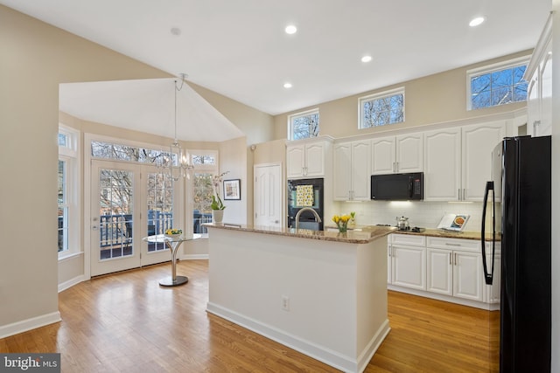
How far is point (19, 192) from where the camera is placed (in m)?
2.73

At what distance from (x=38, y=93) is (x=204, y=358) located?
321 cm

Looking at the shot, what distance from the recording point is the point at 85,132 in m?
4.48

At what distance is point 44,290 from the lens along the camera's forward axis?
289 centimetres

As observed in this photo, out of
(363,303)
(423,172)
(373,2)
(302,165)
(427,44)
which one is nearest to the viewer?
(363,303)

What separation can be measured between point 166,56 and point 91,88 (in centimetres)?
112

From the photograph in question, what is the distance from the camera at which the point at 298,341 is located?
2.36 metres

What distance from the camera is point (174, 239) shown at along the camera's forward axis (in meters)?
4.14

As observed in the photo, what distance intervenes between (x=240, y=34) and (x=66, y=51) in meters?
2.00

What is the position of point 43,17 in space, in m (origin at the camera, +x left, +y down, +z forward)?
(2.51, -1.79, 2.80)

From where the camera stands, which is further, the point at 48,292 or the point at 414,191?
the point at 414,191

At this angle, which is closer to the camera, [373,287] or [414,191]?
[373,287]

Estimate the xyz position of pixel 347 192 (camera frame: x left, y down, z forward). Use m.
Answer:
(-1.20, 0.11, 4.66)

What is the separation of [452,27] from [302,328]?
3568mm

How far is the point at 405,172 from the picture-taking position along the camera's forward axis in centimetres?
405

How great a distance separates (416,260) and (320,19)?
10.8ft

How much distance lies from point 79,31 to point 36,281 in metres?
2.83

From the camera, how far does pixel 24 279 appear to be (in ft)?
9.07

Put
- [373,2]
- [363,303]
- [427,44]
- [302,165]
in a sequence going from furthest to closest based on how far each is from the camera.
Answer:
[302,165], [427,44], [373,2], [363,303]

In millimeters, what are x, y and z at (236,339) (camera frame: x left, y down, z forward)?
(416, 1472, 2541)

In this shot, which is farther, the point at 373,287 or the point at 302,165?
the point at 302,165

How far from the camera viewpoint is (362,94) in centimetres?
490

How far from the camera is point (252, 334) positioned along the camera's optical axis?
8.64 ft
